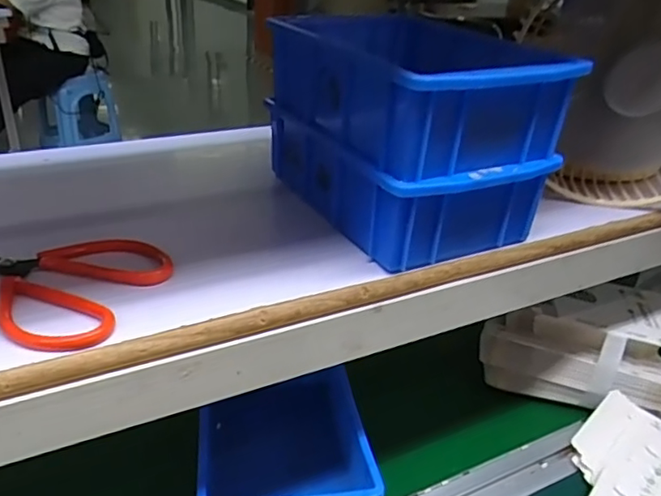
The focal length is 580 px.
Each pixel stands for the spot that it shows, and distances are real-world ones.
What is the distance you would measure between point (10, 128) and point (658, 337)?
2.46 m

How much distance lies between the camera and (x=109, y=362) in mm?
285

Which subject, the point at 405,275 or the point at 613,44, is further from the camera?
the point at 613,44

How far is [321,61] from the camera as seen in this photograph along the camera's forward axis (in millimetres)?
382

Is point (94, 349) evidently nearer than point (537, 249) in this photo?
Yes

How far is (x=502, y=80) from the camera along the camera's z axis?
0.31m

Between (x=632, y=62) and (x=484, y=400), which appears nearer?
(x=632, y=62)

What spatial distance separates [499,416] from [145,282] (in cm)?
42.0

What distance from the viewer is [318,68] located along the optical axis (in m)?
0.39

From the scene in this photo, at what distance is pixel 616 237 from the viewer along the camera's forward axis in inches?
18.15

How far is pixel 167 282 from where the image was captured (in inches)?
13.44

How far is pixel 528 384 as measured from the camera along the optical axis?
23.31 inches

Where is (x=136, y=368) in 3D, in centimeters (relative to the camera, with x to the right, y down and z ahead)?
(-10.1, 6.2, 29.9)

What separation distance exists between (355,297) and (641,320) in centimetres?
37.7

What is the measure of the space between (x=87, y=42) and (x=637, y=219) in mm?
2557

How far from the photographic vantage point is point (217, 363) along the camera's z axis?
32.0cm

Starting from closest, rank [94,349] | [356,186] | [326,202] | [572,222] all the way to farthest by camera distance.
[94,349]
[356,186]
[326,202]
[572,222]

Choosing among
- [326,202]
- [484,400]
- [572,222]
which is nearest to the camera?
[326,202]

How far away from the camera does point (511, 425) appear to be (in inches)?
23.85

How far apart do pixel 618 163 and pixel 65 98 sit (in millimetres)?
2603

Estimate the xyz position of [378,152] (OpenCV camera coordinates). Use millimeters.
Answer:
(28, -56, 342)

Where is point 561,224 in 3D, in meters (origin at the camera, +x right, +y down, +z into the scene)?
(0.197, -0.020, 0.502)
